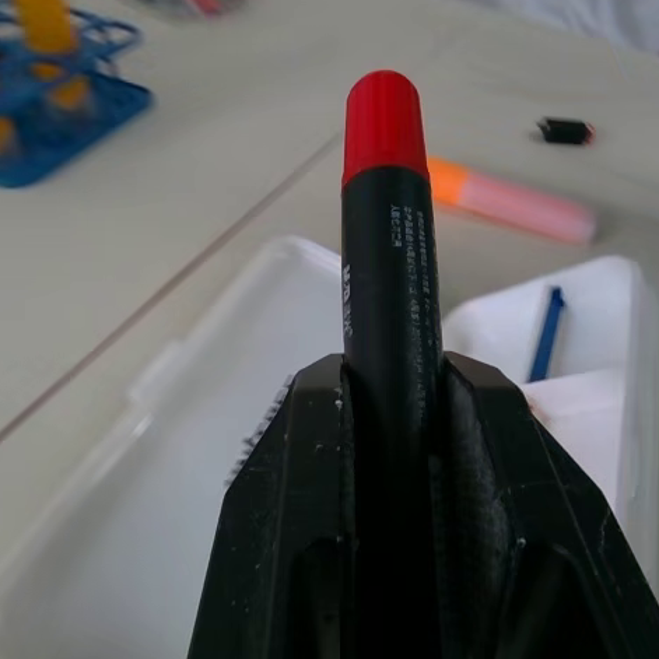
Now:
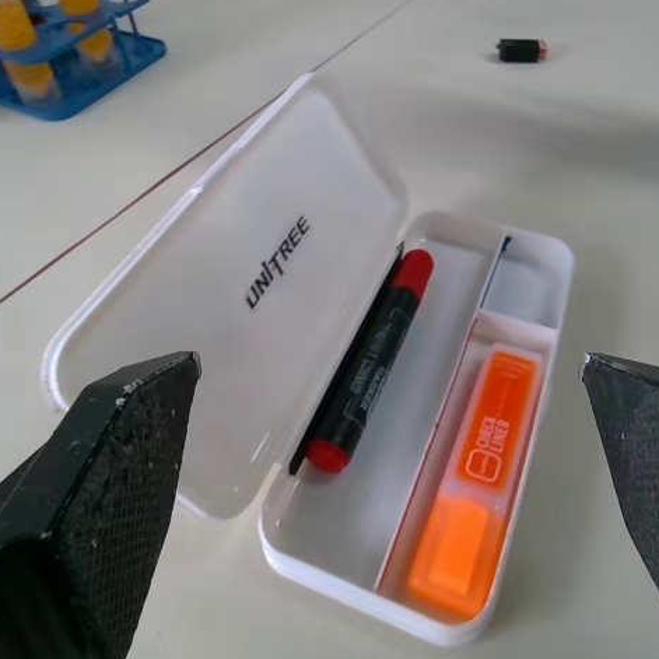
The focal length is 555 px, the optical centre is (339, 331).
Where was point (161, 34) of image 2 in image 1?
[146, 80]
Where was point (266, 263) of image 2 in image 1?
hidden
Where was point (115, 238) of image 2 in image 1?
[111, 371]
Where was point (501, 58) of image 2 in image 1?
[545, 138]
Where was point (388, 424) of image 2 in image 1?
out of view
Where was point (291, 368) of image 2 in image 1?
hidden
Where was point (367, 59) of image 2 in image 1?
hidden
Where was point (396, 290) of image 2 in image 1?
hidden
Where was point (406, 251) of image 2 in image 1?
hidden
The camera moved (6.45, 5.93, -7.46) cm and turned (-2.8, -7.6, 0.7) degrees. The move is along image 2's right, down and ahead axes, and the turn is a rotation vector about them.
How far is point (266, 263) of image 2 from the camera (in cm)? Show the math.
Same point in image 1: hidden, so can't triangulate
Depth by eye ≈ 22.1 cm
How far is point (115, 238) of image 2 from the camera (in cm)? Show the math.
Same point in image 1: (111, 371)
Lens distortion: small
Corrected for the turn = (111, 371) rotated by (2.8, 7.6, -0.7) degrees = (194, 345)
Shift in y = 345 - 238 = 107 px
Pixels from centre = 345 - 331 = 14 px
Depth = (focal length * move down - pixels from centre * move ahead) / shift = (555 * 5.93 - 14 * (-7.46)) / 107 = (3291.15 - (-104.44)) / 107 = 3395.59 / 107 = 31.7 cm
